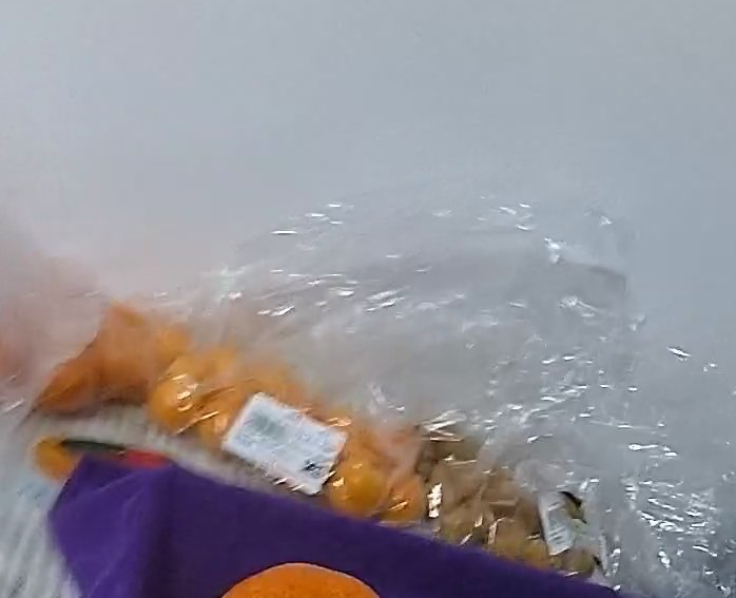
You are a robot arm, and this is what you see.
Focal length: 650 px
<question>Estimate how far from the lens the spot at (169, 348) is.</question>
<answer>36.1 centimeters</answer>
<question>How far is the spot at (700, 169) from where the picture was taken?</question>
<answer>43.4 centimeters</answer>
<question>Is the spot at (517, 367) at a shallower depth than the spot at (704, 382)?</question>
<answer>no</answer>
<question>What's the distance to the spot at (367, 407) from the camera position?</question>
<answer>37.8 centimeters</answer>
<question>From where this photo was taken, how far away is the spot at (244, 574)?</question>
<answer>24.6 centimeters</answer>
<question>What distance is the spot at (440, 167) from the camera at?</question>
<answer>41.3 centimeters</answer>
